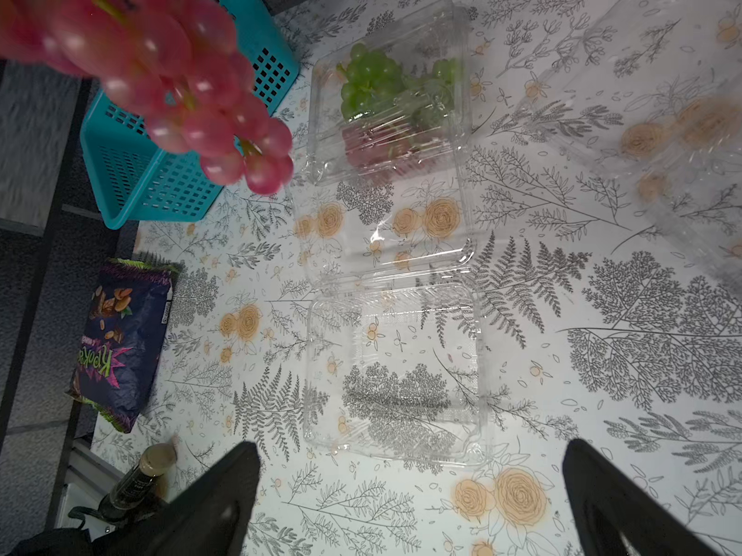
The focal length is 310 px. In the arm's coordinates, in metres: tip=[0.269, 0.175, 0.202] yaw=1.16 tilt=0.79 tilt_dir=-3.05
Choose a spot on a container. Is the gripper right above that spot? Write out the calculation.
Container: at (380, 199)
Going straight down, the gripper lands at: (509, 391)
Gap right in the picture ≈ -0.129 m
Gap up in the picture ≈ 0.188 m
Picture right, in the arm's axes = (cos(yaw), sin(yaw)) = (cos(1.16), sin(1.16)) = (0.399, 0.917)
Picture up, in the arm's axes = (-sin(yaw), cos(yaw)) = (-0.917, 0.399)
Move = gap right * picture right + gap up * picture up = -0.129 * (0.399, 0.917) + 0.188 * (-0.917, 0.399) = (-0.224, -0.043) m
Target = tip + move = (0.269, 0.175) + (-0.224, -0.043) = (0.045, 0.132) m
Distance to move = sqrt((-0.224)^2 + (-0.043)^2) = 0.228 m
Lined up (within 0.02 m)? 0.228 >= 0.02, so no
